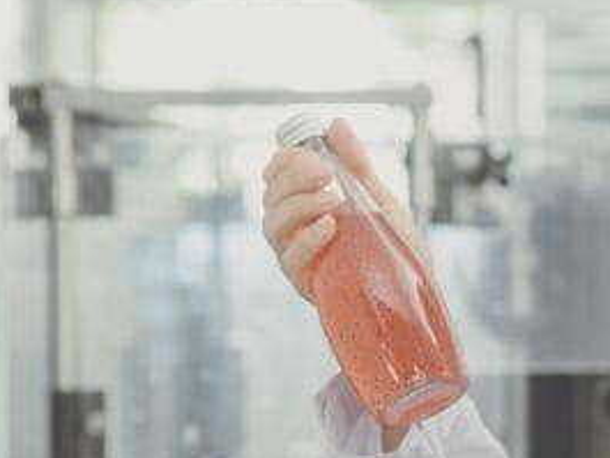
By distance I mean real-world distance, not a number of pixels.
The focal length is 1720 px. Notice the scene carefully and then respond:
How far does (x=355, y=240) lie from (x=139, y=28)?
3.21 metres

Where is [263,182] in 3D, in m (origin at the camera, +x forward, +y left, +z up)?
(0.99, 0.02, 0.03)

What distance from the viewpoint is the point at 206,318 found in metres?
2.59

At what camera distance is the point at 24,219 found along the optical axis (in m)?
2.34

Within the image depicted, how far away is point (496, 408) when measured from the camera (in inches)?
108

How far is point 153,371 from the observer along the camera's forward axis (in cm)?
253

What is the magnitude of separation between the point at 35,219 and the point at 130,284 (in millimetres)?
206

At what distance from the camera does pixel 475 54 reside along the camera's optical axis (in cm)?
406

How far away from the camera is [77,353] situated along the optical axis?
230 cm

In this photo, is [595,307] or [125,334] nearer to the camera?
[125,334]

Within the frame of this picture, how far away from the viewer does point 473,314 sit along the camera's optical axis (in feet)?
9.08

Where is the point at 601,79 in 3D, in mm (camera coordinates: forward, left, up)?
(4118, -714, 362)

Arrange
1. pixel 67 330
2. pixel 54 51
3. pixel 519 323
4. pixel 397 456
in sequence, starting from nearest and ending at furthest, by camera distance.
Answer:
1. pixel 397 456
2. pixel 67 330
3. pixel 519 323
4. pixel 54 51

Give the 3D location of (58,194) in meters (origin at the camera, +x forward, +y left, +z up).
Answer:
(2.26, 0.31, 0.04)

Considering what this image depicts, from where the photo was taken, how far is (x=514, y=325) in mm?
2823

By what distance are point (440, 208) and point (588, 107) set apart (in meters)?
1.63

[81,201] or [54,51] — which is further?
[54,51]

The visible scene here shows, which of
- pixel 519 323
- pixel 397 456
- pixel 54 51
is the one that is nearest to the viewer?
pixel 397 456

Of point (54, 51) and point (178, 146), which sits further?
point (54, 51)

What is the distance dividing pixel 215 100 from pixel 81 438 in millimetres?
474

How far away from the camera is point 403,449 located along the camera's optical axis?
102 cm

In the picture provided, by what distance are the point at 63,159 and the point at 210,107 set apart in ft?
1.04

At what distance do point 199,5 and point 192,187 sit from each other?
5.42ft
